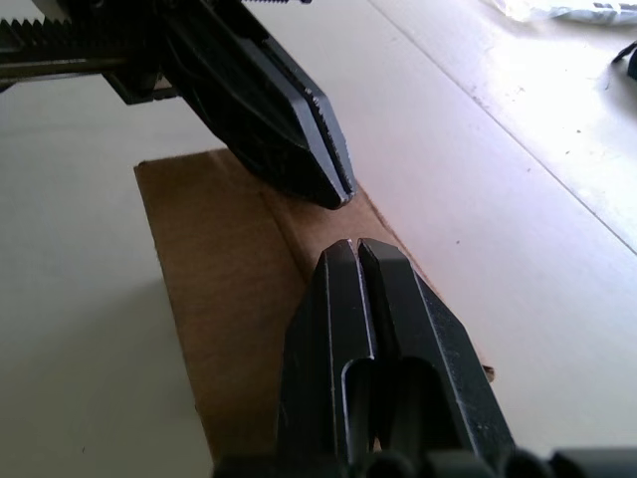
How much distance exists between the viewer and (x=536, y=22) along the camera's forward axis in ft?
1.25

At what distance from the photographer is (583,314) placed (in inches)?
7.19

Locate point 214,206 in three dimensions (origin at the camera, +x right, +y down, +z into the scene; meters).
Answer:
(-0.032, -0.009, 0.118)

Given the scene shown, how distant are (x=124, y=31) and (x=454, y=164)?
189 millimetres

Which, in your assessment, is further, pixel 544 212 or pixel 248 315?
pixel 544 212

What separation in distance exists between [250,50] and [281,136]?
2.6 centimetres

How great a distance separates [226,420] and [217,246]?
0.152ft

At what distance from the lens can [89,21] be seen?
0.10 m

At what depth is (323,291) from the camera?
2.98 inches

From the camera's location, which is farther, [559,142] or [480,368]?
[559,142]

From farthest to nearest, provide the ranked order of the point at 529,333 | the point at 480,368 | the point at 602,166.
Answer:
the point at 602,166 > the point at 529,333 > the point at 480,368

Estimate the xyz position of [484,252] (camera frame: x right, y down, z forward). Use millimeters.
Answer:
(84, 8, 199)

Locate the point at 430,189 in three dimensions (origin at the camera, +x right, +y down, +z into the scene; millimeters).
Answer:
(63, -27, 222)

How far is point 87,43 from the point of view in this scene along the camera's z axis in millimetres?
103

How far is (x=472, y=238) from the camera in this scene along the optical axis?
0.20m

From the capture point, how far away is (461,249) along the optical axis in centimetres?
19.8

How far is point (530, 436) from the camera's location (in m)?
0.14

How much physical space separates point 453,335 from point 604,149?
280 millimetres

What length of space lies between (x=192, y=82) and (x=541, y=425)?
171 millimetres

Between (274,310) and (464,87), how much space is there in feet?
0.86

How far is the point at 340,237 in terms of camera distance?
115 mm

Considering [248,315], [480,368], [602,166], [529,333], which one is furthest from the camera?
[602,166]

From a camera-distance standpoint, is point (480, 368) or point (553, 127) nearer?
point (480, 368)
